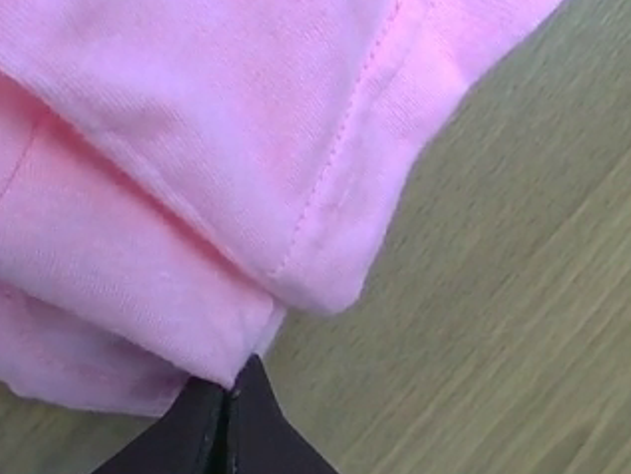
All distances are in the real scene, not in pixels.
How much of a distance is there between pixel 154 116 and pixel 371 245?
1.96 inches

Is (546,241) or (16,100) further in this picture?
(546,241)

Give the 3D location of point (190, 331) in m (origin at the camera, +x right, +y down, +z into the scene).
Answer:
(-0.020, 0.015, 0.122)

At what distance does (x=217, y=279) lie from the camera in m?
0.126

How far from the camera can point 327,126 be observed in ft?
0.425

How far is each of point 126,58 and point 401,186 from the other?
0.196 feet

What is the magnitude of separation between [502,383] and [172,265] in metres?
0.093

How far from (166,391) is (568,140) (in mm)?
98

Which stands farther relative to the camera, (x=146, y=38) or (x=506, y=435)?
(x=506, y=435)

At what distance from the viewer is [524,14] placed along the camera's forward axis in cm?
14.1

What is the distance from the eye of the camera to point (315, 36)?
0.408 ft

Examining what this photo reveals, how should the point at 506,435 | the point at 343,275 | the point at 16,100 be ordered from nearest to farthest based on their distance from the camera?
the point at 16,100 < the point at 343,275 < the point at 506,435

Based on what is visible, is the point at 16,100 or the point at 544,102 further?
the point at 544,102

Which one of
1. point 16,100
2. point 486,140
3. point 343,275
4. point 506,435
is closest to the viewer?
point 16,100

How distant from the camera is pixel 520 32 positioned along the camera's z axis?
14.2 cm

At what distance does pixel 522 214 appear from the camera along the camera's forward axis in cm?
17.0

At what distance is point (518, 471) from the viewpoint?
189mm

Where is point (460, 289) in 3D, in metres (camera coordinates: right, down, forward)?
(0.031, 0.011, 0.170)

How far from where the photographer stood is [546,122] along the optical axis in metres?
0.166

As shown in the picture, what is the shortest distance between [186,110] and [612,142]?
103 mm

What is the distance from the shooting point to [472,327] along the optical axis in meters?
0.173

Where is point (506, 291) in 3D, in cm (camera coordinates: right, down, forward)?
(4.2, 1.2, 17.4)
